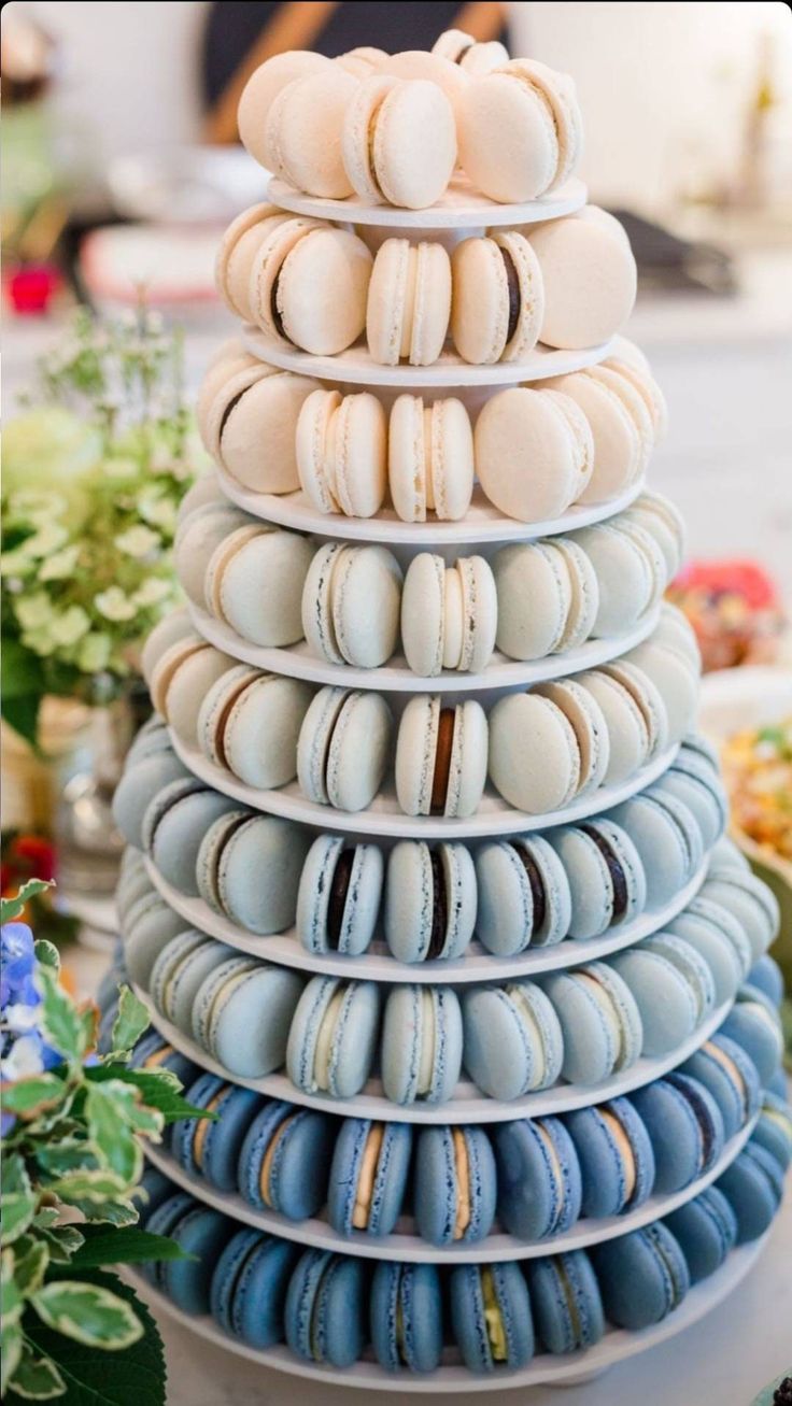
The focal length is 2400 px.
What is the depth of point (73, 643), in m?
1.087
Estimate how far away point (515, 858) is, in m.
0.872
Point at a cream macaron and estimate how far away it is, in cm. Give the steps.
Location: (430, 458)
Edges: (421, 397), (438, 517)
Apparent span = √((438 − 421)² + (517 − 397)²) = 121 px
Actual span ≈ 4.2 cm
Distance from the camera = focal length × actual span ÷ apparent span = 2400 × 4.2 ÷ 121 = 83.3 cm
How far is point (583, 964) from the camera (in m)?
0.905
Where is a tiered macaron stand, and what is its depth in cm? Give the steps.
Location: (393, 821)
Edges: (401, 214), (468, 1387)
Apparent span = √((468 − 401)² + (1387 − 214)²) = 1175 px
Actual span ≈ 42.9 cm
Distance from the camera = focal length × actual span ÷ apparent span = 2400 × 42.9 ÷ 1175 = 87.6 cm
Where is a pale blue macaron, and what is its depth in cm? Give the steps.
Location: (536, 1177)
Edges: (529, 1118), (543, 1237)
Apparent span = √((543 − 529)² + (1237 − 1118)²) = 120 px
Actual span ≈ 4.4 cm
Distance from the camera = focal length × actual span ÷ apparent span = 2400 × 4.4 ÷ 120 = 88.0 cm
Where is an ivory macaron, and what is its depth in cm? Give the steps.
Location: (532, 453)
Edges: (523, 387), (540, 521)
Apparent span = √((540 − 523)² + (521 − 387)²) = 135 px
Actual span ≈ 4.7 cm
Distance from the camera = focal length × actual span ÷ apparent span = 2400 × 4.7 ÷ 135 = 83.6 cm
